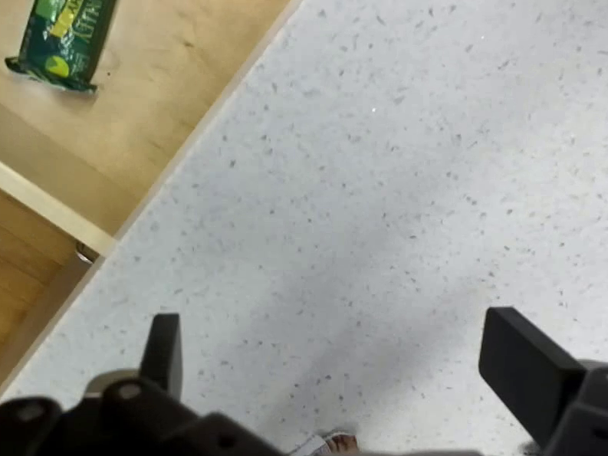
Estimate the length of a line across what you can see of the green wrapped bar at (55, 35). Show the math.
Actual size ≈ 4.5 cm
Edge pixels: (25, 29), (103, 47)
Apparent size = √((103 - 25)² + (47 - 29)²) = 80 px
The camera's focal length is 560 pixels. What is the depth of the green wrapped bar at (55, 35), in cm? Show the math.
Distance = focal length · actual size / apparent size = 560 · 4.5 / 80 = 31.5 cm
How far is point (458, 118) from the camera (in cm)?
22.9
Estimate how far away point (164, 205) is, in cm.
23.6
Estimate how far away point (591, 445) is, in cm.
8.6
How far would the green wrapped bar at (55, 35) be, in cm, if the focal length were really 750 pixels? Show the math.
Distance = focal length · actual size / apparent size = 750 · 4.5 / 80 = 42.2 cm
